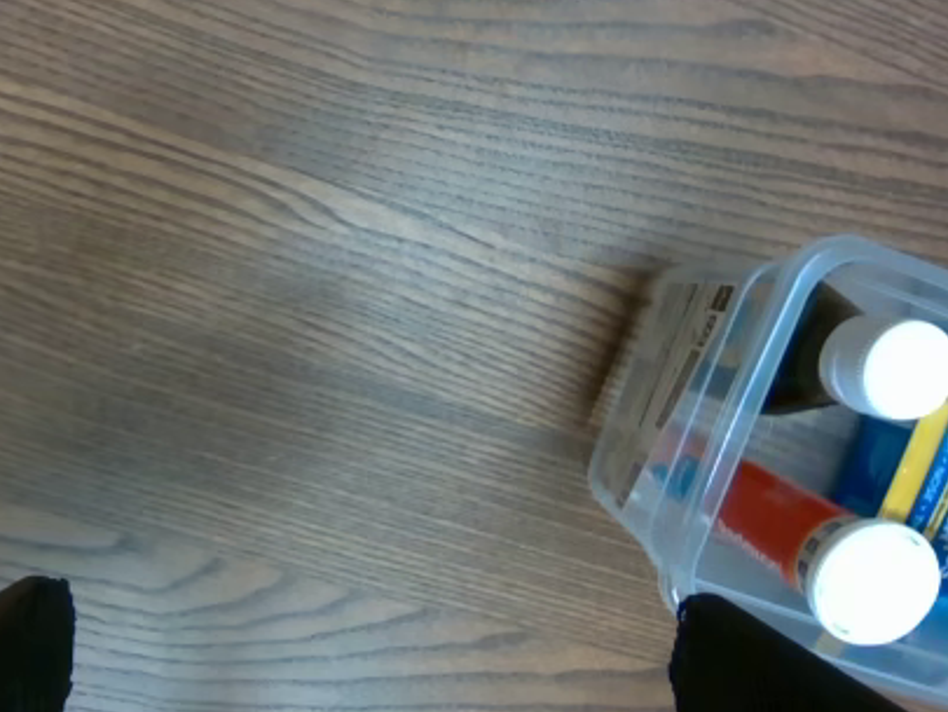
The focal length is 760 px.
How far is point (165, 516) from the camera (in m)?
0.31
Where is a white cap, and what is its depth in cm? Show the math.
Pixel: (890, 359)
Edges: (885, 417), (892, 319)
Size in pixels = √((892 - 885)² + (417 - 319)²) = 98 px
Real size ≈ 2.8 cm
Depth = focal length · real size / size in pixels = 760 · 2.8 / 98 = 21.7 cm
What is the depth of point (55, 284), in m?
0.29
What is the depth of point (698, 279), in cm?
29.1
